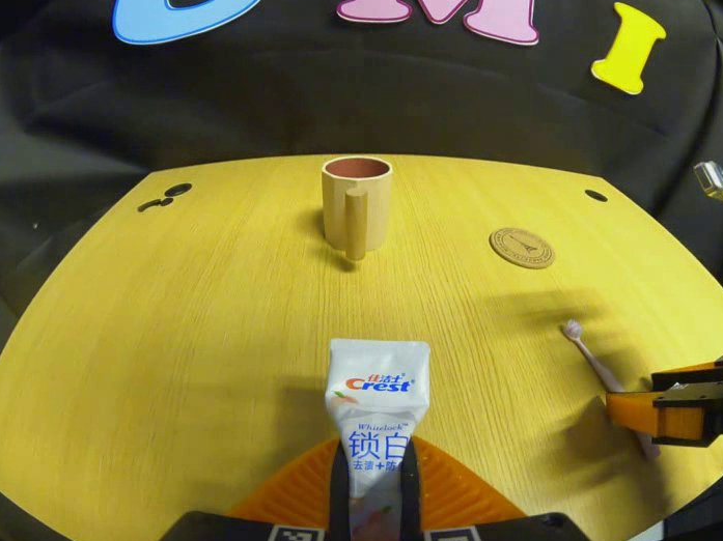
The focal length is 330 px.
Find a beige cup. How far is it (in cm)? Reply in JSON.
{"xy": [360, 167], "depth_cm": 35.9}
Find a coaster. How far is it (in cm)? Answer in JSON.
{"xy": [521, 247], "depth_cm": 40.9}
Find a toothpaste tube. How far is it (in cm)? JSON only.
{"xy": [378, 392], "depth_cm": 13.4}
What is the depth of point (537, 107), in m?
0.499
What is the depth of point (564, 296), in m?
0.345
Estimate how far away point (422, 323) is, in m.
0.308
